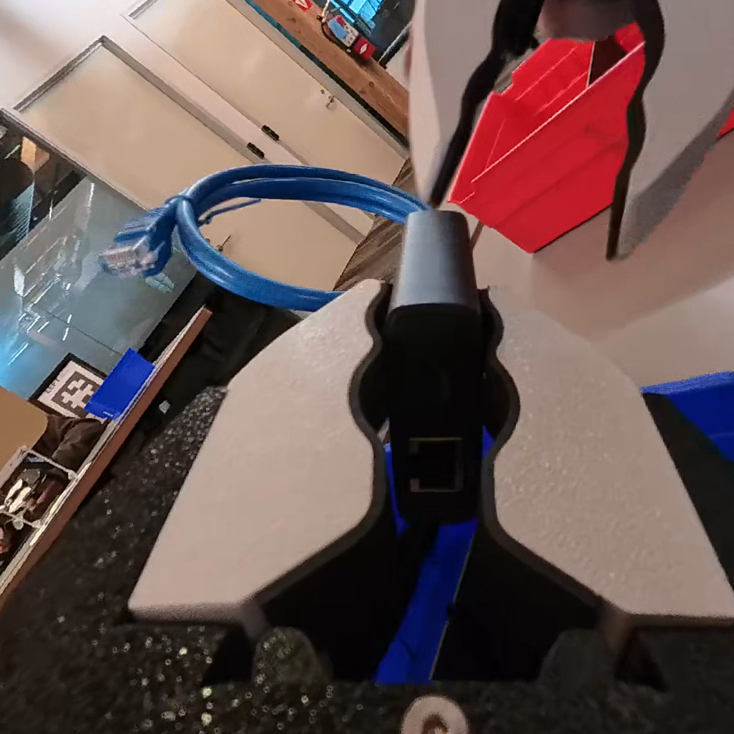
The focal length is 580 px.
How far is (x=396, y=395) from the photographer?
110 mm

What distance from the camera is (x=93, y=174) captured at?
3.976m

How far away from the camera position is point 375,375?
104mm

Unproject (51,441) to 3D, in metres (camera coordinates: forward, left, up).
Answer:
(2.122, 1.049, -0.237)

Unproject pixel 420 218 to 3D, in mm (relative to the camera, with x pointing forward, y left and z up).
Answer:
(139, -14, 37)

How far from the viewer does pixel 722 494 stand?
73mm

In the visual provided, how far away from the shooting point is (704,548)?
67 millimetres

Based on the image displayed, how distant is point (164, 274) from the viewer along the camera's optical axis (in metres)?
4.175

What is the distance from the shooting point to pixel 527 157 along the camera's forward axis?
46.3 centimetres

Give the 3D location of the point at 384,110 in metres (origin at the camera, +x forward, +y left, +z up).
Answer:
(3.777, -0.146, 1.742)

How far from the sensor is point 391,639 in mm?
328

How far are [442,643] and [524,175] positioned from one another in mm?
382

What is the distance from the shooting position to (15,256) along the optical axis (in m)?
3.780

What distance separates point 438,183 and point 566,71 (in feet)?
1.769
